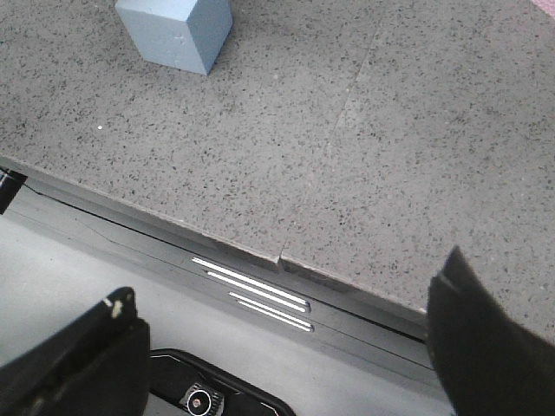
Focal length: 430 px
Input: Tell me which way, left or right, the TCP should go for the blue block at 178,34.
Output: left
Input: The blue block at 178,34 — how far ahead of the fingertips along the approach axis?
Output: 241 mm
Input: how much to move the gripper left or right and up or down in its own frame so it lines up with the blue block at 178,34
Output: 76 mm to the left, 73 mm up
